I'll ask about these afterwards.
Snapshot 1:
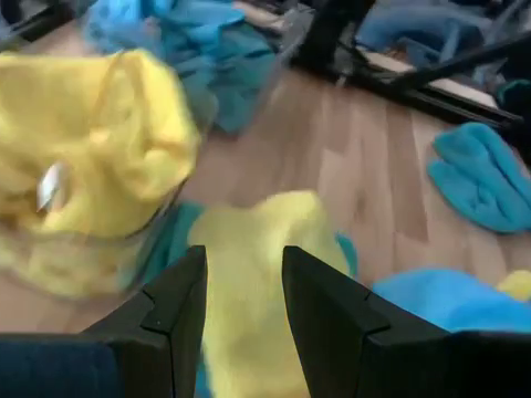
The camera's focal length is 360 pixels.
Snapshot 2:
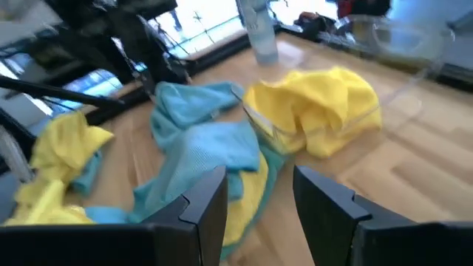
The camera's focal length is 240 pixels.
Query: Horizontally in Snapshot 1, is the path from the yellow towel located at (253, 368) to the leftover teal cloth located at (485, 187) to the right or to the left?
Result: right
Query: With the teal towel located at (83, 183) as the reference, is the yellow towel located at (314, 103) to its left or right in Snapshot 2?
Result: right
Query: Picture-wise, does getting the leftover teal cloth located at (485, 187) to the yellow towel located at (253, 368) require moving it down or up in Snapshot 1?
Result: down
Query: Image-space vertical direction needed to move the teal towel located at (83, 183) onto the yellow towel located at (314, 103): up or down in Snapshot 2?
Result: up
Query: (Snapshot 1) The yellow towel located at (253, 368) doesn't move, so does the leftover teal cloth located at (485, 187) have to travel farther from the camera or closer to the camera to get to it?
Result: closer
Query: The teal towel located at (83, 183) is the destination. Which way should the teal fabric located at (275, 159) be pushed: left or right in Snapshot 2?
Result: left
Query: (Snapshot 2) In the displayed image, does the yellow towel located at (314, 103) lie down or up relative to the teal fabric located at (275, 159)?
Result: up
